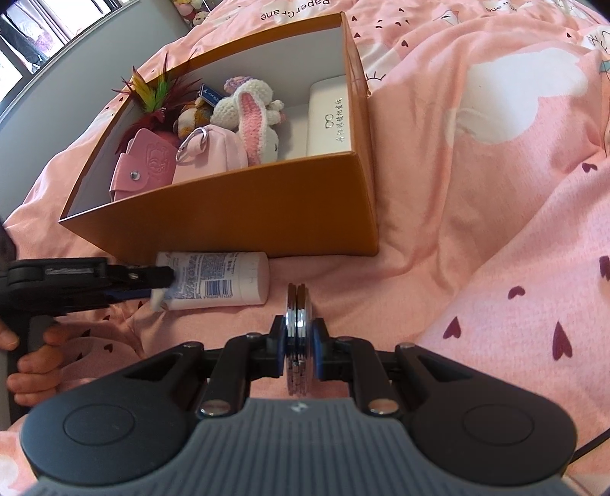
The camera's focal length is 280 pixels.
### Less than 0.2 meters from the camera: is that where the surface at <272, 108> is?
No.

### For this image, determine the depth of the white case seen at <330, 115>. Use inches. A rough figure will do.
About 10 inches.

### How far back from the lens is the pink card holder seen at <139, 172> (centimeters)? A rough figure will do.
About 24 centimeters.

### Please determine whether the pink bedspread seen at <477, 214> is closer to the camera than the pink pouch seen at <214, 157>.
Yes.

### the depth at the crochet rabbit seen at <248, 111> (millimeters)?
About 257 millimeters.

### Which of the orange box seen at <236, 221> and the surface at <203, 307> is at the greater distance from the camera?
The surface at <203, 307>.

